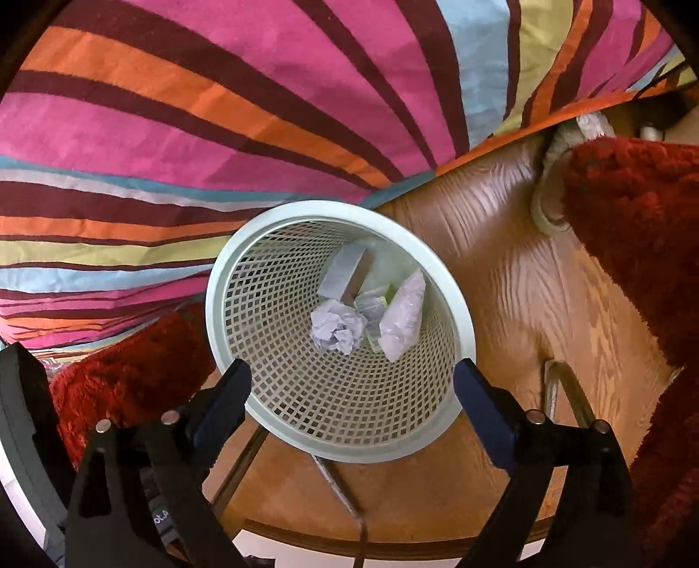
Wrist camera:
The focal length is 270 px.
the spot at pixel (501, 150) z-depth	32 cm
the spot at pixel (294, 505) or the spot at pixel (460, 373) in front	the spot at pixel (460, 373)
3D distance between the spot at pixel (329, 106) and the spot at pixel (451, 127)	10 cm
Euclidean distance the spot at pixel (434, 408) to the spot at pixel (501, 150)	36 cm
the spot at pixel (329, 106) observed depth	10 cm
